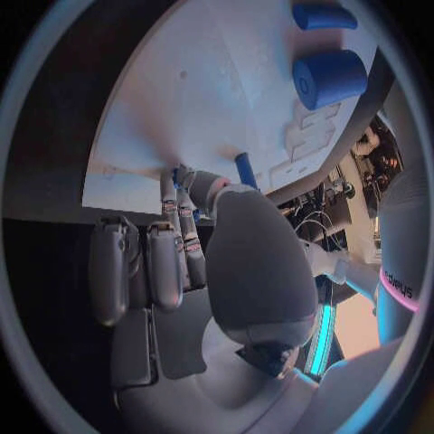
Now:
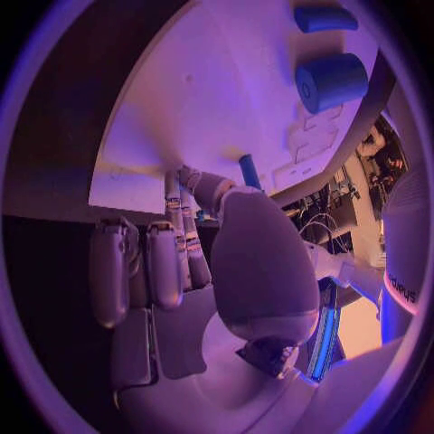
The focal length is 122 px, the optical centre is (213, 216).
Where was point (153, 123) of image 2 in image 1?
[147, 121]
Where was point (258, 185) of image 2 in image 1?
[254, 184]
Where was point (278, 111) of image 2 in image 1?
[275, 109]
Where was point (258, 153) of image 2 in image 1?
[254, 151]
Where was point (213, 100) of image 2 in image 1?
[209, 98]
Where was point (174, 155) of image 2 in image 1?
[169, 154]
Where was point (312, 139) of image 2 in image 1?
[308, 138]
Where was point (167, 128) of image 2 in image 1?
[162, 126]
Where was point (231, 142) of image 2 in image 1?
[227, 140]
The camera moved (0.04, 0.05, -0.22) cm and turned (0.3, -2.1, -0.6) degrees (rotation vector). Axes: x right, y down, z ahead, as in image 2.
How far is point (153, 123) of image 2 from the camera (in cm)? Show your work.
In image 1: (147, 121)
Lens distortion: too large to triangulate
Depth ~ 7.0 cm
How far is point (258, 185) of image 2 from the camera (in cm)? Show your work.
In image 1: (254, 184)
Lens distortion: too large to triangulate
Depth ~ 12.2 cm
